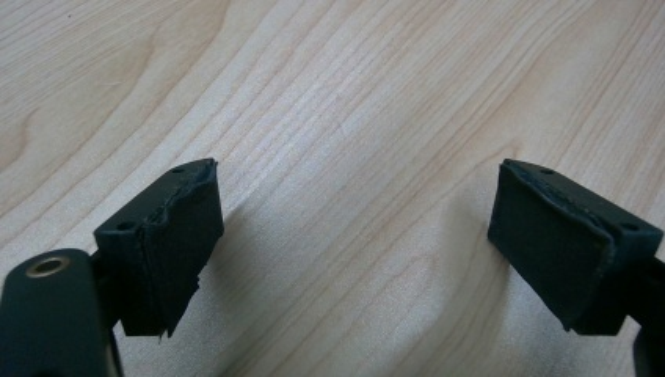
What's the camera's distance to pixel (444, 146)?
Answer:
Approximately 11.3 cm.
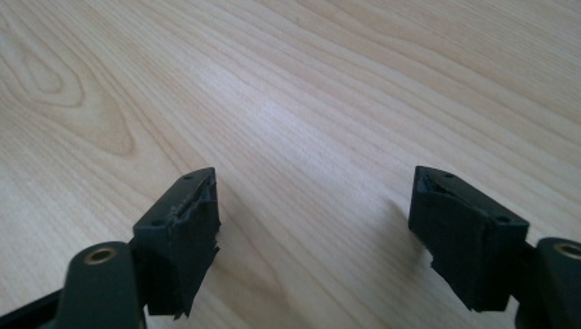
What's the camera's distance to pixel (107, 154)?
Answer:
Approximately 11.8 cm.
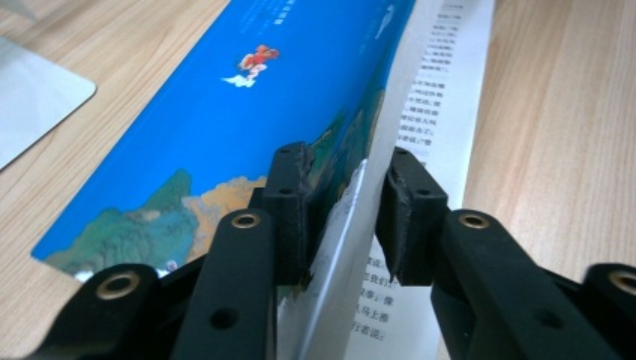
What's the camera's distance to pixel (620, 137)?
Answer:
Approximately 17.8 cm.
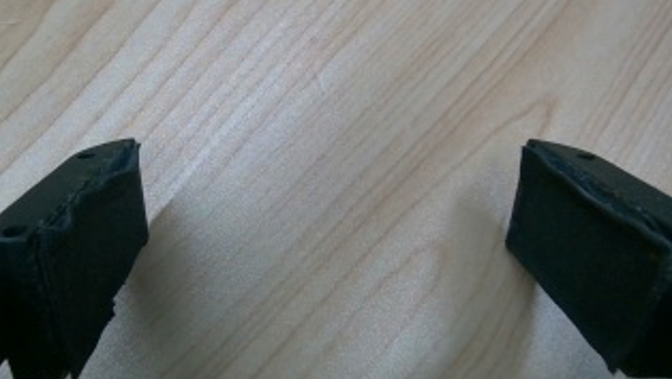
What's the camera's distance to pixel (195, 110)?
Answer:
Approximately 11.2 cm.
